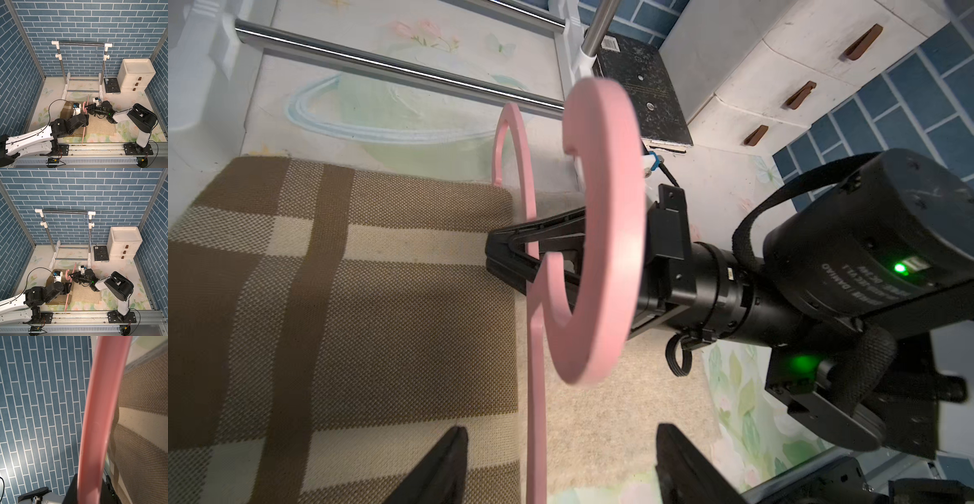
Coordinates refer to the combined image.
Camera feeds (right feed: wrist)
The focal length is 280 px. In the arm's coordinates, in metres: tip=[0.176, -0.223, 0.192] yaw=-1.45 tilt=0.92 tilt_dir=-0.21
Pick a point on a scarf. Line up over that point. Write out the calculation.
Scarf: at (342, 306)
Spot straight below the gripper: (488, 407)
Gap right in the picture ≈ -0.111 m
Gap up in the picture ≈ 0.066 m
Picture right, in the arm's axes = (cos(yaw), sin(yaw)) = (cos(-1.45), sin(-1.45)) = (0.121, -0.993)
Picture up, in the arm's axes = (-sin(yaw), cos(yaw)) = (0.993, 0.121)
Move = gap right × picture right + gap up × picture up = -0.111 × (0.121, -0.993) + 0.066 × (0.993, 0.121) = (0.052, 0.118) m
New position = tip + move = (0.176, -0.223) + (0.052, 0.118) = (0.228, -0.105) m
Length of the move = √(0.052² + 0.118²) = 0.129 m
Already lined up (within 0.02 m)? 0.129 ≥ 0.02, so no
